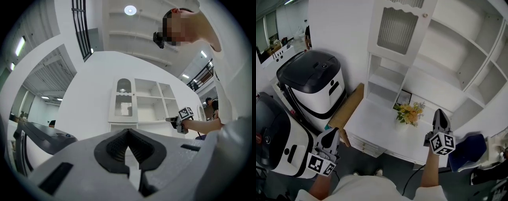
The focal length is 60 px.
What distance separates pixel (88, 116) from the door seen at (123, 103)?
(A) 11.8 centimeters
(B) 25.8 centimeters
(C) 5.4 centimeters
(D) 56.5 centimeters
(D) 56.5 centimeters
please estimate depth for the door seen at (123, 103)
(A) 65.0 centimeters
(B) 132.3 centimeters
(A) 65.0 centimeters
How far do you reckon pixel (92, 127) is from pixel (100, 127)?
(A) 23.8 centimeters
(B) 5.9 centimeters
(C) 47.9 centimeters
(D) 11.9 centimeters
(D) 11.9 centimeters
Work out how far pixel (100, 127) is from the camera's viewpoint.
(A) 33.8 centimeters
(B) 71.7 centimeters
(B) 71.7 centimeters
What is the direct line distance between pixel (86, 84) and pixel (111, 55)?
(A) 142.0 centimeters
(B) 200.7 centimeters
(A) 142.0 centimeters
Tell me how far into the scene pixel (88, 116) sits, measured from the camera.
(A) 76.1 centimeters
(B) 127.6 centimeters
(C) 358.3 centimeters
(D) 213.8 centimeters
(A) 76.1 centimeters
Which of pixel (86, 84) and pixel (111, 55) is the camera farther from?
(A) pixel (86, 84)
(B) pixel (111, 55)
(B) pixel (111, 55)
Does the camera see pixel (81, 79) at a greater distance than pixel (92, 127)?
(A) Yes
(B) No
(A) Yes
